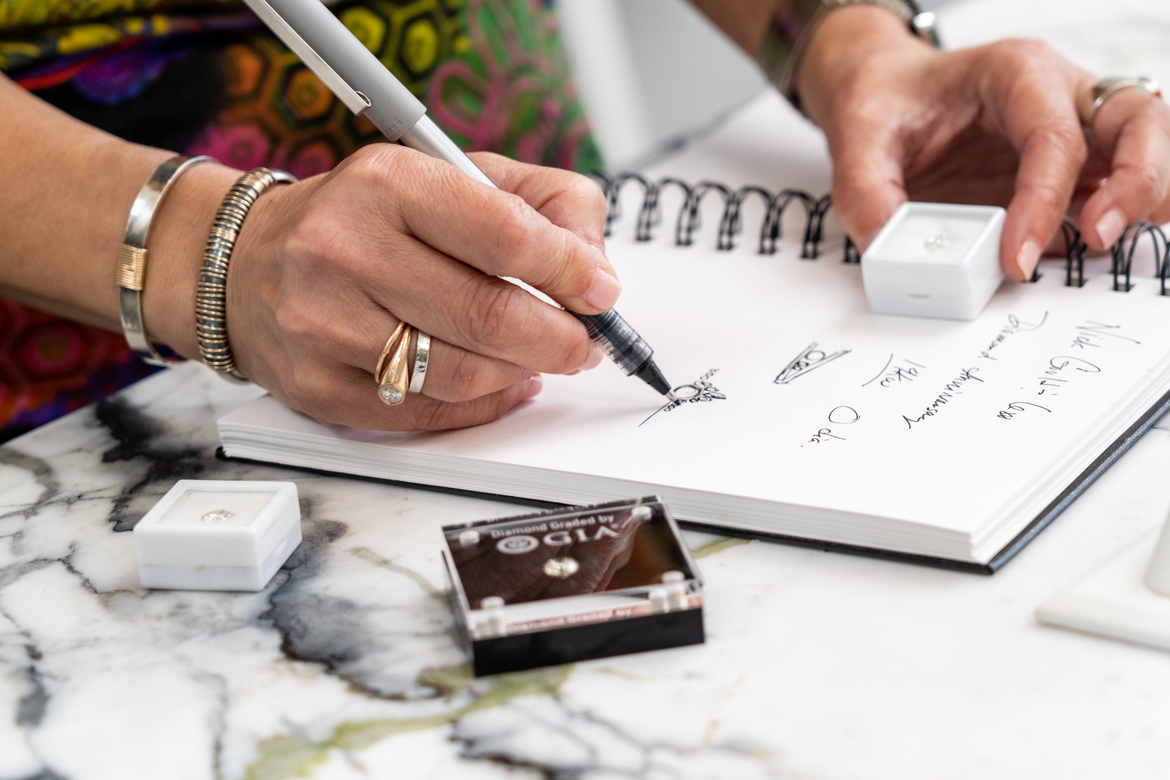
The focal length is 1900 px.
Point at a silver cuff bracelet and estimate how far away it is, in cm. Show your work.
Location: (138, 259)
Edges: (138, 356), (158, 166)
Size in the image = √((158 - 138)² + (356 - 166)²) = 191 px
Actual size ≈ 4.9 cm
Depth = focal length × actual size / size in the image = 1900 × 4.9 / 191 = 48.7 cm
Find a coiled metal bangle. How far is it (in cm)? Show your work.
Location: (218, 270)
Edges: (206, 363), (246, 173)
Size in the image = √((246 - 206)² + (363 - 173)²) = 194 px
Actual size ≈ 4.9 cm
Depth = focal length × actual size / size in the image = 1900 × 4.9 / 194 = 48.0 cm
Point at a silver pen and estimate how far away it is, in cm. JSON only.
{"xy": [384, 103], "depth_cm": 46.3}
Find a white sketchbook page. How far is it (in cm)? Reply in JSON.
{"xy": [827, 312], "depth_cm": 51.3}
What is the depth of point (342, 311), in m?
0.458
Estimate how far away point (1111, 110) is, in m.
0.560
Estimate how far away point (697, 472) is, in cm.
43.3
